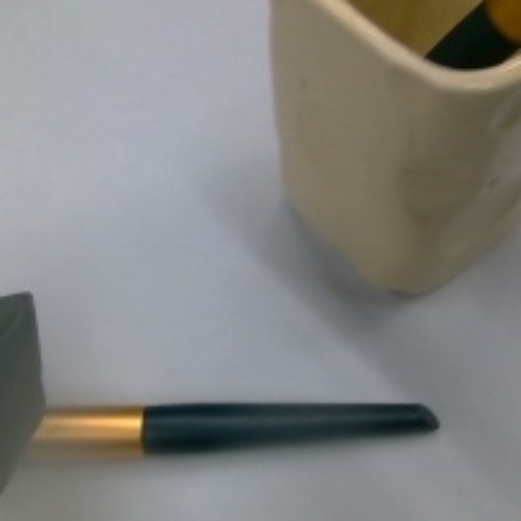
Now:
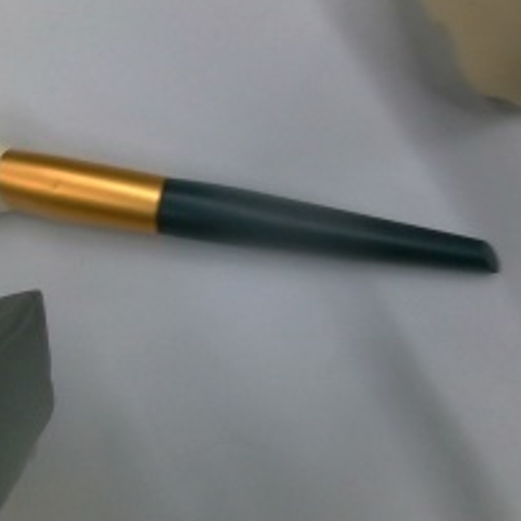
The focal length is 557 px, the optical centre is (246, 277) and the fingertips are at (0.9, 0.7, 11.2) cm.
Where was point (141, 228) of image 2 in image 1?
[129, 454]
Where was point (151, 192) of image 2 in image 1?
[135, 420]
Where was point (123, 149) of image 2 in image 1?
[106, 388]
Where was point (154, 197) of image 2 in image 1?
[137, 424]
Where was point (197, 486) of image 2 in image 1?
out of view
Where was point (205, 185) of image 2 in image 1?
[178, 405]
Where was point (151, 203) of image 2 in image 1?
[136, 429]
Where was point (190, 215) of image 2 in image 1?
[169, 434]
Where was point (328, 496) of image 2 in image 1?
out of view
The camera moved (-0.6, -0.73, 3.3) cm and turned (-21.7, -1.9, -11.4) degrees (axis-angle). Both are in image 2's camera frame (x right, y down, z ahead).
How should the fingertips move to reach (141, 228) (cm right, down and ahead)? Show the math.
Same point in image 1: (129, 454)
Lens distortion: small, but the parallax is too slight for a reliable depth
Depth ≈ 15.9 cm
Right of the camera = (x − centre x) × depth / focal length = (141 − 246) × 15.9 / 557 = -3.0 cm
Down from the camera = (y − centre y) × depth / focal length = (228 − 277) × 15.9 / 557 = -1.4 cm
Offset = (right, down, depth) − fingertips = (-3.0, -1.4, 15.9) − (0.9, 0.7, 11.2) = (-3.9, -2.1, 4.7) cm
Would closing now pinch that exact spot? no
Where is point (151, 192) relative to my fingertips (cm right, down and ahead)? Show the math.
Same point in image 1: (135, 420)
Lens distortion: small
Corrected for the turn = (135, 420) rotated by (21.7, 1.9, 11.4) degrees = (151, 184)
Shift in y = 184 − 192 = -8 px, too small to triangulate
Depth ≈ 15.5 cm
Right of the camera = (x − centre x) × depth / focal length = (151 − 246) × 15.5 / 557 = -2.6 cm
Down from the camera = (y − centre y) × depth / focal length = (192 − 277) × 15.5 / 557 = -2.4 cm
Offset = (right, down, depth) − fingertips = (-2.6, -2.4, 15.5) − (0.9, 0.7, 11.2) = (-3.5, -3.1, 4.3) cm
Would closing now pinch that exact spot? no
